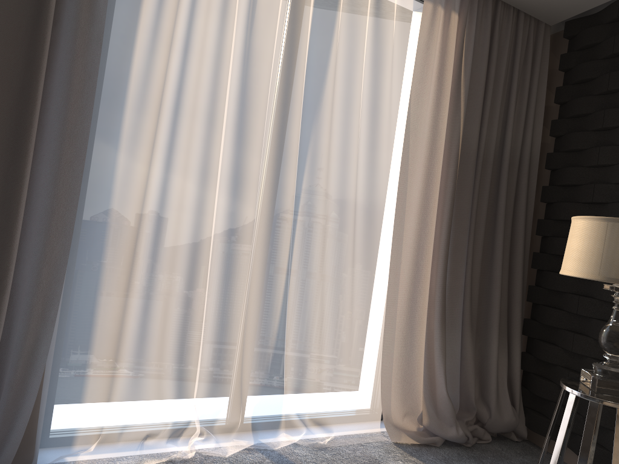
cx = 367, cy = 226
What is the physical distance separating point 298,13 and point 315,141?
1.89 feet

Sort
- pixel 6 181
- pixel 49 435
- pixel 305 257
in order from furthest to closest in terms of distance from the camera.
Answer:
1. pixel 305 257
2. pixel 49 435
3. pixel 6 181

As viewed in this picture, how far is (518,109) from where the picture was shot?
3.21m

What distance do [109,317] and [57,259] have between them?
302mm

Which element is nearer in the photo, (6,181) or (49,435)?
(6,181)

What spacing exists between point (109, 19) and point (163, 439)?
5.64ft

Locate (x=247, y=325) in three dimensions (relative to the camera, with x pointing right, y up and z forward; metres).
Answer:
(-0.55, -0.45, 2.44)

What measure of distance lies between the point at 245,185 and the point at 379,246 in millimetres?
791

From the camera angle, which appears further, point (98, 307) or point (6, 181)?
point (98, 307)

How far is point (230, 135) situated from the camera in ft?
7.73

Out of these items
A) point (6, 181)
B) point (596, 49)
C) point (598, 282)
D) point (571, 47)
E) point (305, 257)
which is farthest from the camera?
point (571, 47)

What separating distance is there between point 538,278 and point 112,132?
7.81 feet

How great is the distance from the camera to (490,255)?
3.10m

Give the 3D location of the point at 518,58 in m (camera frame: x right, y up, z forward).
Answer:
(0.89, 0.99, 3.13)

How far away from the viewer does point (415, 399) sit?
2.81 m

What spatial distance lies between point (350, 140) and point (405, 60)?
22.0 inches

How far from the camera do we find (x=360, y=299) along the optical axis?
2.75 meters

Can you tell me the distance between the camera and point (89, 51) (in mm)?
1947

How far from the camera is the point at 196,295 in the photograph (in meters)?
2.22

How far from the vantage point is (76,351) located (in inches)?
80.1

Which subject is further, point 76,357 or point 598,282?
point 598,282

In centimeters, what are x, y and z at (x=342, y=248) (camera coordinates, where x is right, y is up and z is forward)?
(-13, -11, 263)

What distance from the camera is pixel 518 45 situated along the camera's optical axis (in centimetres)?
314
